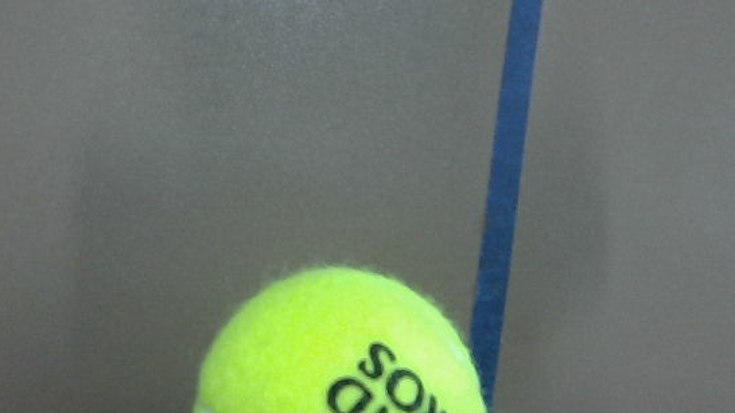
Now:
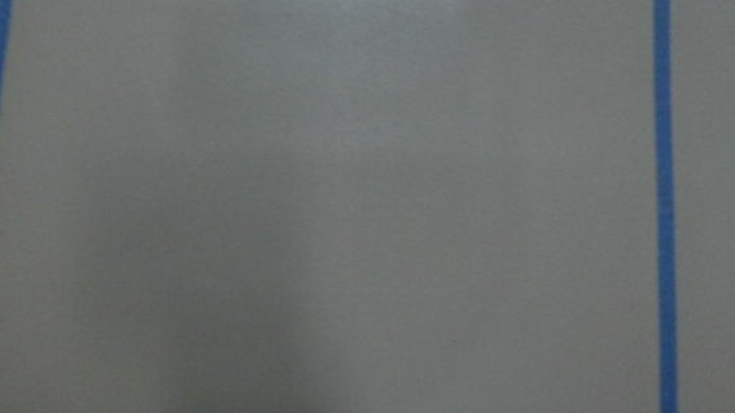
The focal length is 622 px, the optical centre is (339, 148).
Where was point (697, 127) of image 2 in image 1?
[572, 142]
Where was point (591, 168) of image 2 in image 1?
[365, 196]
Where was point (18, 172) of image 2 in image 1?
out of view
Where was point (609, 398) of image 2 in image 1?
out of view
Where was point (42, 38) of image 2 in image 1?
out of view
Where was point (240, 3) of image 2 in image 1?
out of view
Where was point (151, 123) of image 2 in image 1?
out of view
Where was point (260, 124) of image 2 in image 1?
out of view
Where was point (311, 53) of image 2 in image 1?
out of view
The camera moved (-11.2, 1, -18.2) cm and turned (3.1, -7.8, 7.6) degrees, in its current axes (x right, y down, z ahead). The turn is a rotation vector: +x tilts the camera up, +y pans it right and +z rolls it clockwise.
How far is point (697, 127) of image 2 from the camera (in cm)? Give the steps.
Same point in image 1: (572, 142)
Lens distortion: small
Without the rotation = (572, 142) rotated by (-3.1, 7.8, -7.6) degrees = (673, 138)
Shift in x = 673 - 697 = -24 px
Pixels from centre = 673 - 339 = 334 px
Depth = (focal length * move right - pixels from centre * move ahead) / shift = (622 * (-11.2) - 334 * (-18.2)) / (-24) = (-6966.4 - (-6078.8)) / (-24) = -887.6 / (-24) = 37.0 cm
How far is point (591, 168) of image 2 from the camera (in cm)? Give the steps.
Same point in image 1: (365, 196)
Lens distortion: small
Without the rotation = (365, 196) rotated by (-3.1, 7.8, -7.6) degrees = (460, 221)
Shift in x = 460 - 591 = -131 px
Pixels from centre = 460 - 339 = 121 px
Depth = (focal length * move right - pixels from centre * move ahead) / shift = (622 * (-11.2) - 121 * (-18.2)) / (-131) = (-6966.4 - (-2202.2)) / (-131) = -4764.2 / (-131) = 36.4 cm
